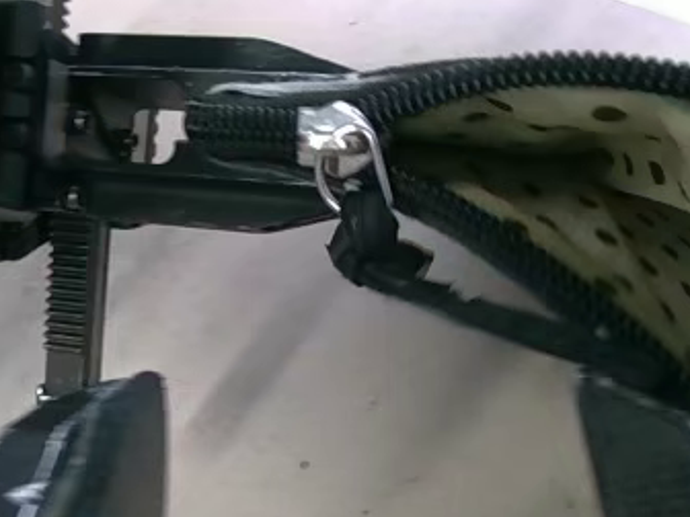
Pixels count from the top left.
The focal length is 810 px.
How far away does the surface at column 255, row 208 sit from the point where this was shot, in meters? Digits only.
0.128
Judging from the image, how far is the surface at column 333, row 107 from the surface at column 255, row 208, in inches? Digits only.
1.1
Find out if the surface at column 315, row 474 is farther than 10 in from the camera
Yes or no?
no
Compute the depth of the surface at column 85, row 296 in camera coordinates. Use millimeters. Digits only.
150
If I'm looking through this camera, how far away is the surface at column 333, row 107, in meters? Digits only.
0.107
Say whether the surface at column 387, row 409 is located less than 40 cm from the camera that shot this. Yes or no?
yes
